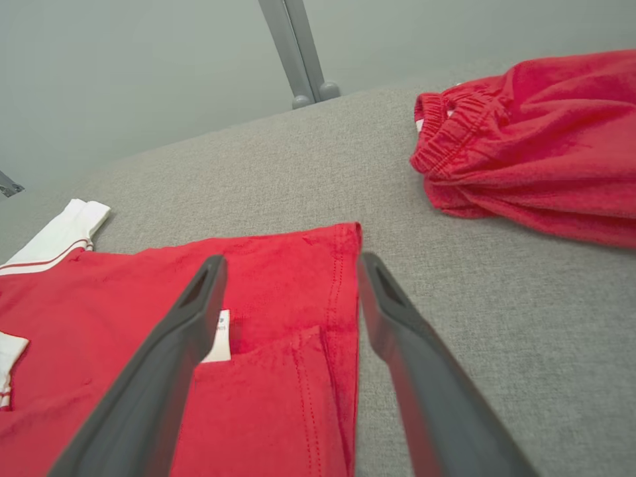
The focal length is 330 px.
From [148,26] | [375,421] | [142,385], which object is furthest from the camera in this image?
[148,26]

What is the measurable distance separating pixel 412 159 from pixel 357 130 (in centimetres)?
11.6

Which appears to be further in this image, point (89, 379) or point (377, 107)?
point (377, 107)

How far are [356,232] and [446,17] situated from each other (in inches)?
20.67

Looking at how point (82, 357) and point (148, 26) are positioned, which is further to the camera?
point (148, 26)

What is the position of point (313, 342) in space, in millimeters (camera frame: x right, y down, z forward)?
(-2, 59, 187)

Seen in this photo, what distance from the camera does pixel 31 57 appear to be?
599 millimetres

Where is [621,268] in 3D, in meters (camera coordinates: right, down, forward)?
(0.154, 0.015, 0.178)

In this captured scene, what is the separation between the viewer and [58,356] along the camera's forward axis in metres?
0.230

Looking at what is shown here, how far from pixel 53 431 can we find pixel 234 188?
9.06 inches

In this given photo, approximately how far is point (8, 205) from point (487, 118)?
26.66 inches

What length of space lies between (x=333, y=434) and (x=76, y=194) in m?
0.450

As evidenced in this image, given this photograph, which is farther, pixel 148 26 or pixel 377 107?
pixel 148 26

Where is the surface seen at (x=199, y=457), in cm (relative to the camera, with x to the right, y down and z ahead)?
(-6.2, 11.6, 16.5)

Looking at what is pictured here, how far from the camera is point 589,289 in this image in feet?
0.576

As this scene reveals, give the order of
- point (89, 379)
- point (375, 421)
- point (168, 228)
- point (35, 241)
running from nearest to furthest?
point (375, 421) → point (89, 379) → point (168, 228) → point (35, 241)

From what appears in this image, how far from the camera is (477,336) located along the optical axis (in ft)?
0.578

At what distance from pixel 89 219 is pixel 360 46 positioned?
1.740ft

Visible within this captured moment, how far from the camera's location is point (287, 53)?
597 mm

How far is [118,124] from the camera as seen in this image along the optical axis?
2.376ft

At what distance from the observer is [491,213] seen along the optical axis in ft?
0.693

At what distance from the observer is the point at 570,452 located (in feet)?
0.470

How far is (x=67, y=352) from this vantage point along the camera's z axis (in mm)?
229
